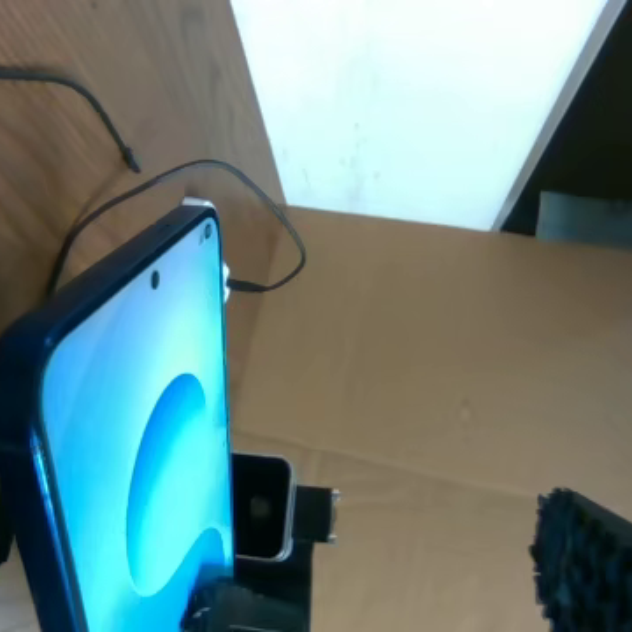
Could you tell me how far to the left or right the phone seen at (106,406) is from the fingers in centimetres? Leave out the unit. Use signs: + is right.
-2.4
